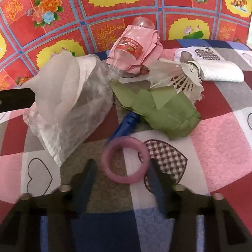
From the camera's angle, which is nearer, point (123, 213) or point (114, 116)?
point (123, 213)

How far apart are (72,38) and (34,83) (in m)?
0.173

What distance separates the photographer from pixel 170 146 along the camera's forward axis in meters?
0.132

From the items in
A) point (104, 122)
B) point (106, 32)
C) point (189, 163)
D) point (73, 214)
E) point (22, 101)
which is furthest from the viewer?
point (106, 32)

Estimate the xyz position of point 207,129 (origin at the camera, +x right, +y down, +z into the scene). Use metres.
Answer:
(0.091, 0.004, 0.134)

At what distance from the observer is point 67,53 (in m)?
0.108

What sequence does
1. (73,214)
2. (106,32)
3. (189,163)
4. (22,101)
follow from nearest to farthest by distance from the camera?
(73,214)
(22,101)
(189,163)
(106,32)

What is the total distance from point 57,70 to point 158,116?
102 millimetres

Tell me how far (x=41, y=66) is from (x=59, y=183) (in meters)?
0.257

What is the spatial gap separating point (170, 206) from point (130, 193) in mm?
58

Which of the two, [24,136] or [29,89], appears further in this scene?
[24,136]

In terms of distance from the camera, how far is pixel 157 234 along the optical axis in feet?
0.300

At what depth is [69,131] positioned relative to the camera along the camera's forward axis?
0.500 feet

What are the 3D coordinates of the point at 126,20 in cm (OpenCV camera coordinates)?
(0.1, -19.7, 20.0)

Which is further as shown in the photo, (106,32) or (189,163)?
(106,32)

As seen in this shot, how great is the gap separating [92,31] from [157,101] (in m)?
0.197

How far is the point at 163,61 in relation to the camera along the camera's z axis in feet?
0.437

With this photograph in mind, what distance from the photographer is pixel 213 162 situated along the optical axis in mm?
115

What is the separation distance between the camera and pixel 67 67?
0.341 feet

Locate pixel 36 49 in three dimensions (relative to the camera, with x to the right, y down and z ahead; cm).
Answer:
(-18.5, -15.9, 20.6)

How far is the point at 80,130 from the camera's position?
0.500 feet

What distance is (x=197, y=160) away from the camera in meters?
0.120
